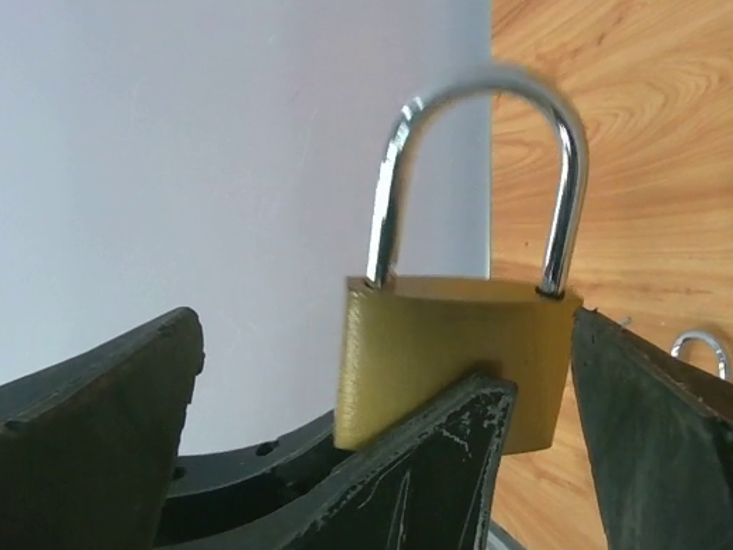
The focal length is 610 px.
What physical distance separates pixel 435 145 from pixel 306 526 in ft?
1.877

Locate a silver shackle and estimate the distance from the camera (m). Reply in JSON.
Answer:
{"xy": [474, 183], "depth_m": 0.699}

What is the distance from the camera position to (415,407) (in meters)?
0.168

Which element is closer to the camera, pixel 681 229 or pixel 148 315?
pixel 681 229

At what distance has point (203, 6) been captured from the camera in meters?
0.608

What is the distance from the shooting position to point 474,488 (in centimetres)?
16.8

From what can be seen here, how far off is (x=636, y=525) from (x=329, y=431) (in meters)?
0.105

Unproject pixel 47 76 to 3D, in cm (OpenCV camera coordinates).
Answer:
(-29.9, -18.7, 57.6)

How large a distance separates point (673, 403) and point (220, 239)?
1.894 feet

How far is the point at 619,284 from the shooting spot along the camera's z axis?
42.7 cm

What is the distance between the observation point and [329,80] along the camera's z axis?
64.8cm

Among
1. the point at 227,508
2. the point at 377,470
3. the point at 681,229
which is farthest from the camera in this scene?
the point at 681,229

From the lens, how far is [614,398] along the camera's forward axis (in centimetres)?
11.3

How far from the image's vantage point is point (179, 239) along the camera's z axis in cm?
61.8

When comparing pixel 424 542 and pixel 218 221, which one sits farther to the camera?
pixel 218 221

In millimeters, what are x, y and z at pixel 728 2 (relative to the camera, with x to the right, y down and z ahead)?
(211, -159, 330)

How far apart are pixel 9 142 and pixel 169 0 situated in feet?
0.668

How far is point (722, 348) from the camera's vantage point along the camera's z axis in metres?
0.337
